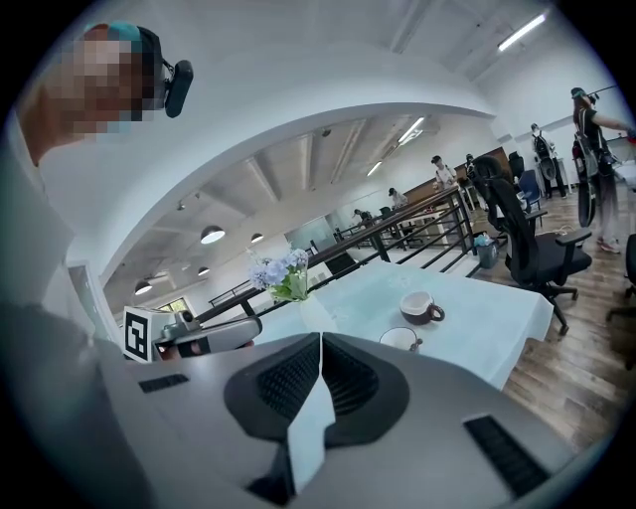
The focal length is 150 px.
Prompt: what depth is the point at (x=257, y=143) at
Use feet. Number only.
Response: 3.8

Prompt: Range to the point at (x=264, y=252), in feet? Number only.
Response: 17.3

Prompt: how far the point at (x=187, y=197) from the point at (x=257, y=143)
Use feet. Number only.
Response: 9.2

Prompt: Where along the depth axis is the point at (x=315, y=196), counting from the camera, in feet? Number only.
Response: 17.7

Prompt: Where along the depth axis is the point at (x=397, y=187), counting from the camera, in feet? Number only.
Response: 17.2

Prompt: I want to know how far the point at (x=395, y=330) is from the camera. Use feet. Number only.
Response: 1.0

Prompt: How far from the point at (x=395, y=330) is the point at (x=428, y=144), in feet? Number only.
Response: 19.0

